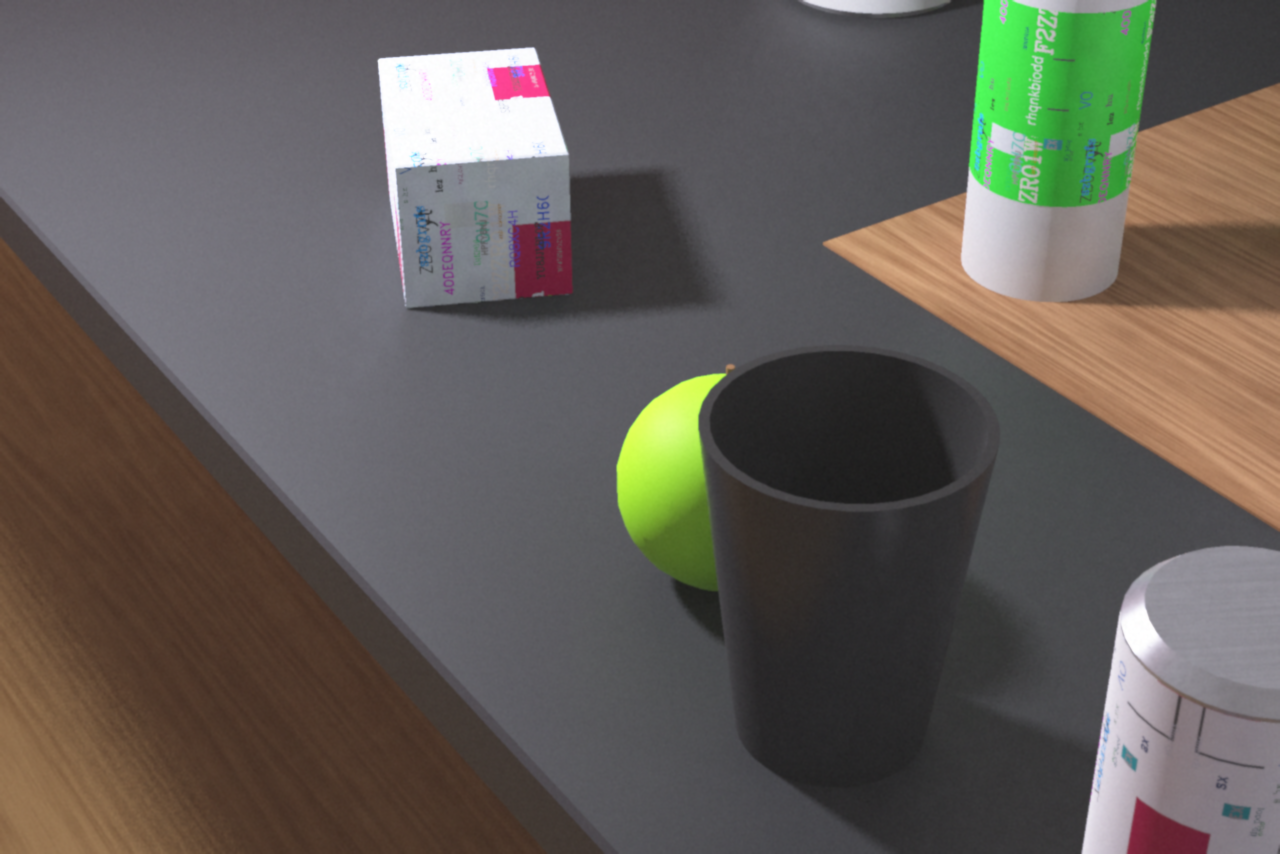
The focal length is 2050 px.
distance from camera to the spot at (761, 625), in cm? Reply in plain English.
From the lens, the spot at (761, 625) is about 52.9cm away.

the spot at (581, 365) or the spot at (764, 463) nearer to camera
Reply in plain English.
Between the spot at (764, 463) and the spot at (581, 365), the nearer to the camera turns out to be the spot at (764, 463).

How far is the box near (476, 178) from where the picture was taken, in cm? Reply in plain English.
Seen from the camera, the box near (476, 178) lies at a depth of 74.7cm.

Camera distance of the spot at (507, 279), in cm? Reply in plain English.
The spot at (507, 279) appears at a camera distance of 77.2cm.

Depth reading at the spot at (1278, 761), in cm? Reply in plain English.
The camera's distance to the spot at (1278, 761) comes out to 39.1cm.

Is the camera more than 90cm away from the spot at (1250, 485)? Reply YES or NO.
NO

